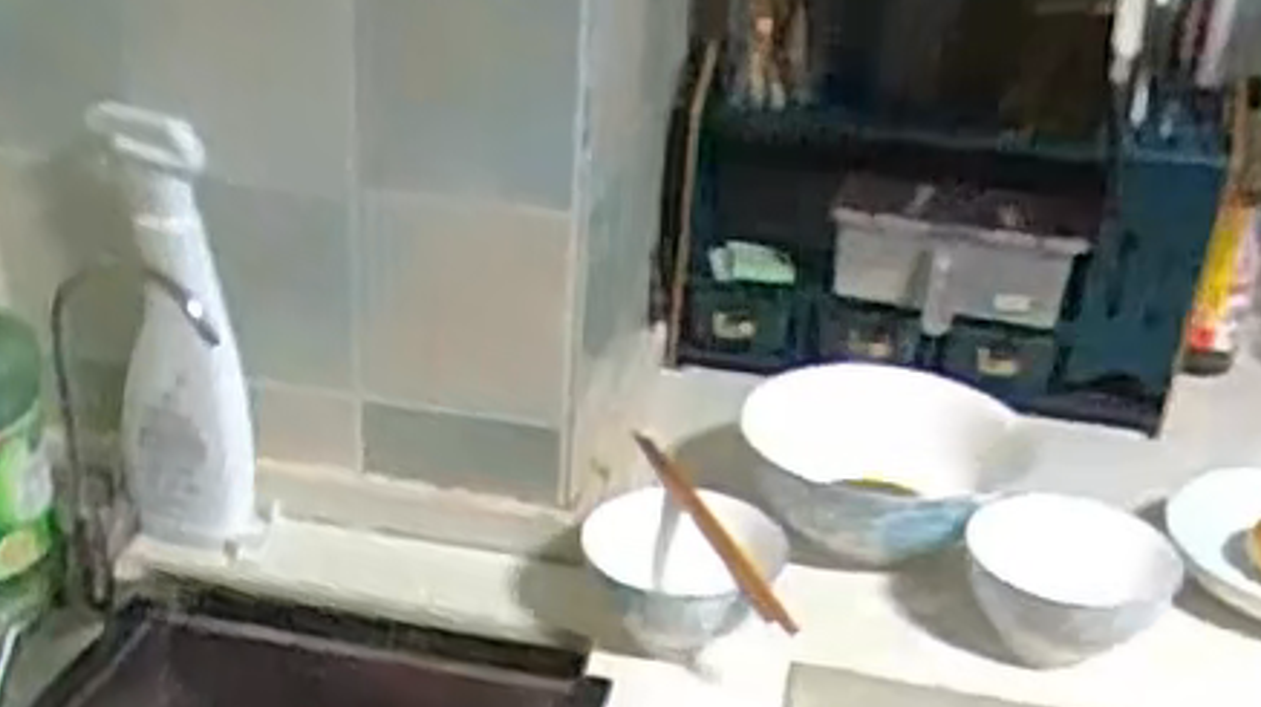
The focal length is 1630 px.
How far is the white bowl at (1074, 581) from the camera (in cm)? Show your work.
Endpoints: (967, 574), (1184, 574)
Physical span ≈ 13.7 cm
Span in pixels = 1184 − 967 = 217 px
Depth = focal length × physical span ÷ span in pixels = 1630 × 13.7 ÷ 217 = 102.9 cm
